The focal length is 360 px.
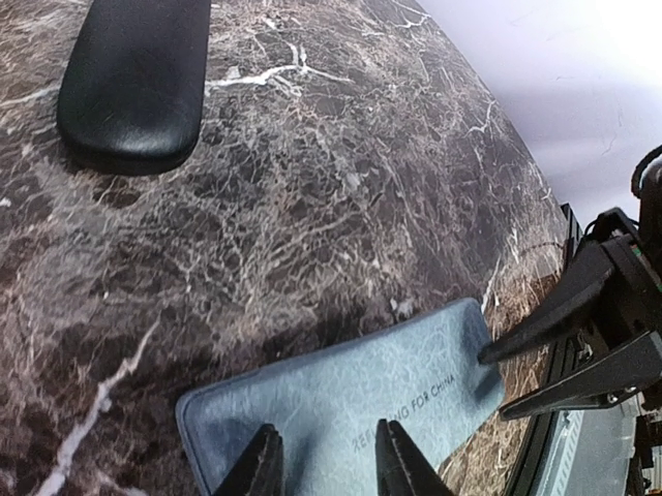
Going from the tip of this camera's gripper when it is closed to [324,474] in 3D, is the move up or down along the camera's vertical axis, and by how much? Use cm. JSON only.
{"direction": "down", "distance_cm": 2.0}

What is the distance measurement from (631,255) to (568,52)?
509 millimetres

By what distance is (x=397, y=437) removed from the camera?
0.08 m

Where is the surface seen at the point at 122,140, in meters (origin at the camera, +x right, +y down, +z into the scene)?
(-0.069, -0.038, 0.106)

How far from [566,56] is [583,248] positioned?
1.668 feet

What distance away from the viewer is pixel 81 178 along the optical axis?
0.12 metres

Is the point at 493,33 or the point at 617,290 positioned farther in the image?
the point at 493,33

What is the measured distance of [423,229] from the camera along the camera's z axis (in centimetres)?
23.3

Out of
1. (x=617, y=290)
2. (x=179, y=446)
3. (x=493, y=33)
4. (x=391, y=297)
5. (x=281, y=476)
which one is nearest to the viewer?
(x=281, y=476)

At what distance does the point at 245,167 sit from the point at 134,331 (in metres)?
0.09

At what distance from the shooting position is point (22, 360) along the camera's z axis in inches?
3.40

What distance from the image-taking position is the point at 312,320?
0.16m

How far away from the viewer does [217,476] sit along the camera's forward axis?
0.08 m

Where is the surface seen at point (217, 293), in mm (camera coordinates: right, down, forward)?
(-42, 18, 138)

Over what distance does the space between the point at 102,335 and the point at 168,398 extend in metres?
0.03

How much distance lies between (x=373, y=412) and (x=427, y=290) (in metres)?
0.11

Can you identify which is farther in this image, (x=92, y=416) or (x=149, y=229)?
(x=149, y=229)

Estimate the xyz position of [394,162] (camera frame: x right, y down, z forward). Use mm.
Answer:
(51, -61, 241)

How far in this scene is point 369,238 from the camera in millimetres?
200

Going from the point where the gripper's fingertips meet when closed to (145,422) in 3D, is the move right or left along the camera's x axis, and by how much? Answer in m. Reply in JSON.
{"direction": "left", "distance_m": 0.065}

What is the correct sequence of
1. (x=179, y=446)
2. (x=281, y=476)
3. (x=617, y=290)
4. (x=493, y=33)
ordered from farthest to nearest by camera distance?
(x=493, y=33)
(x=617, y=290)
(x=179, y=446)
(x=281, y=476)

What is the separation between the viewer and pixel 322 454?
103mm

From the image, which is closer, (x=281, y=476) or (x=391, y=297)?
(x=281, y=476)

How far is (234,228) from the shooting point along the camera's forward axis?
0.15m

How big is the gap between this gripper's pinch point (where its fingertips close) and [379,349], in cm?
4.7

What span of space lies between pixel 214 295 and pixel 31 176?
0.301ft

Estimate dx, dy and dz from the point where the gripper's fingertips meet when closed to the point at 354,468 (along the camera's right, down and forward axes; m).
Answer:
(0.009, 0.022, 0.014)
